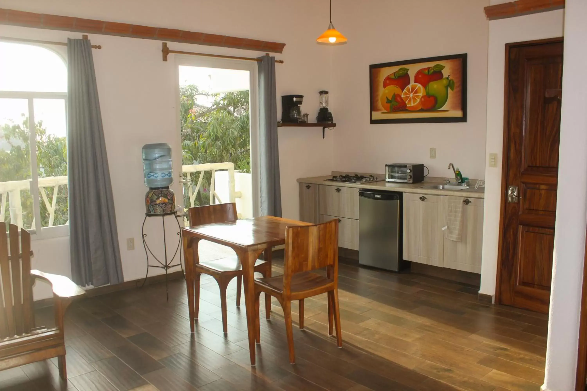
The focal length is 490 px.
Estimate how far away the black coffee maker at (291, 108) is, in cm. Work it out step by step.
Opposite edges: (292, 94), (292, 122)
Actual span ≈ 32.3 cm
Span in the image = 122 - 94 = 28 px
Distance = focal length · actual span / span in the image = 490 · 32.3 / 28 = 565.2 cm
